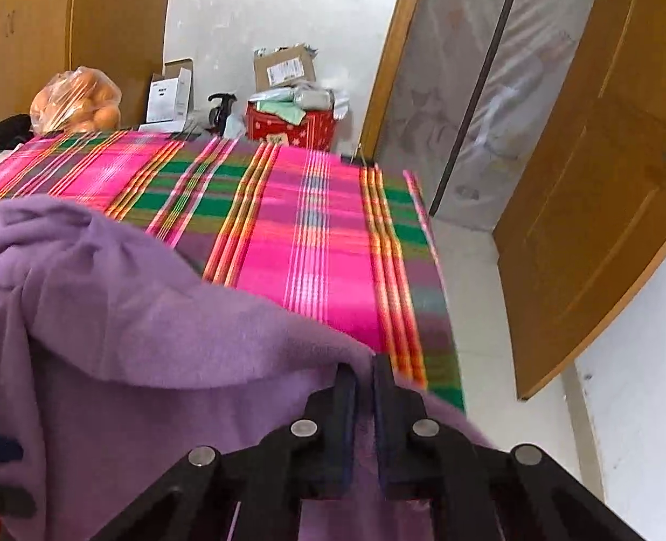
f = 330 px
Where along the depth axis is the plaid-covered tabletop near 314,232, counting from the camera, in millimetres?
315
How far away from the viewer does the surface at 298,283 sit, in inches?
10.4
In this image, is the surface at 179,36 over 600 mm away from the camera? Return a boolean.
true
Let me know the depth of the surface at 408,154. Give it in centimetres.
154.2
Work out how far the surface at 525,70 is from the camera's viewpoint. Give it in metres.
1.140
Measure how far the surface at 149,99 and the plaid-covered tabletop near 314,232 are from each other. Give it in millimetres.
1285
